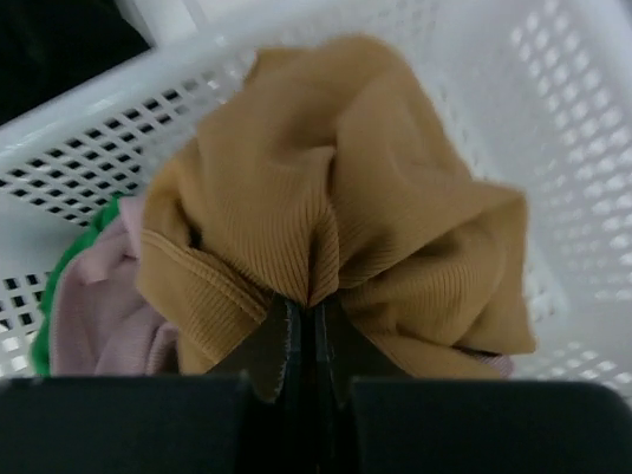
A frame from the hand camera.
(1) Who's farther from the camera here, point column 225, row 47 or point column 577, row 200?
Solution: point column 577, row 200
(2) point column 509, row 117 further than 7 inches from cam
Solution: yes
(3) Please compare point column 598, row 25 and point column 445, row 123 and say which is nearer to the camera.
Solution: point column 598, row 25
(4) Q: distance between point column 578, row 89 and point column 445, row 123? In inches, please. Digits only.
Solution: 3.6
(5) Find the distance between point column 598, row 25 and point column 88, row 268. In inches, please. Digits only.
Solution: 10.1
(6) Depth estimate for point column 88, row 268, please. In inches, please. Digits only.
Solution: 8.5
(7) Quick one: depth of point column 578, row 89? In inches, please. Digits only.
Solution: 8.9
(8) dist point column 509, row 117 to point column 577, row 200? In inches, please. Digits only.
Solution: 2.5
